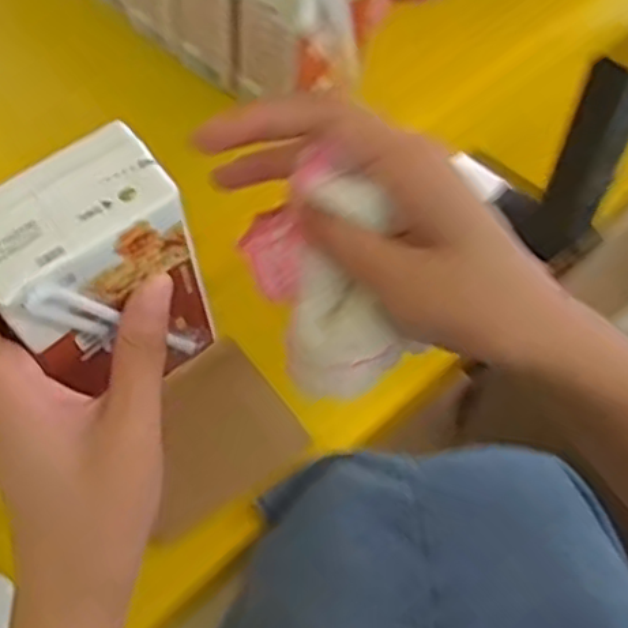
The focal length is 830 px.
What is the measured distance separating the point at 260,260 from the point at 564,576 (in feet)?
1.261

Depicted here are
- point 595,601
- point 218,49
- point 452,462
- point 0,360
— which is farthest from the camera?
point 452,462

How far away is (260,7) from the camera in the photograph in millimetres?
390

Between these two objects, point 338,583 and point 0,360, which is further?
point 338,583

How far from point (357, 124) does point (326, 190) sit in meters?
0.025

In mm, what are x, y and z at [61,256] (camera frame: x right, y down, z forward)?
(-76, -18, 247)

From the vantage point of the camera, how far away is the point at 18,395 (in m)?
0.258

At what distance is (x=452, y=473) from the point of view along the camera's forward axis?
0.659m

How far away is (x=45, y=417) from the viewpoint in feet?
0.858

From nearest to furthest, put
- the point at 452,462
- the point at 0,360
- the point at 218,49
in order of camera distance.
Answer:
1. the point at 0,360
2. the point at 218,49
3. the point at 452,462

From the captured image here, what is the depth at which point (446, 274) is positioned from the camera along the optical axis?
0.287 m

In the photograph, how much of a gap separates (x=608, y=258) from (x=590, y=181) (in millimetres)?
409

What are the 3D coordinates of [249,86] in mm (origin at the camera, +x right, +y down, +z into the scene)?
(-35, -122, 434)

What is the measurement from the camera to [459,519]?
0.624 metres

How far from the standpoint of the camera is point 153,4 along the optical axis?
44.6cm

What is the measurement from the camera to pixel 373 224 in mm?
289

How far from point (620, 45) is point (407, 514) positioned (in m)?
0.391

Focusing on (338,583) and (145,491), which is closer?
(145,491)

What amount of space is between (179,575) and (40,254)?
537 millimetres

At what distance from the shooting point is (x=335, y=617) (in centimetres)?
57.8

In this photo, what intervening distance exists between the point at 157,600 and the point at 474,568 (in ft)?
0.905

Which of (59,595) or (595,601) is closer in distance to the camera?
(59,595)

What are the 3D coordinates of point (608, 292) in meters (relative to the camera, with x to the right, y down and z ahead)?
(0.421, -0.037, 1.236)
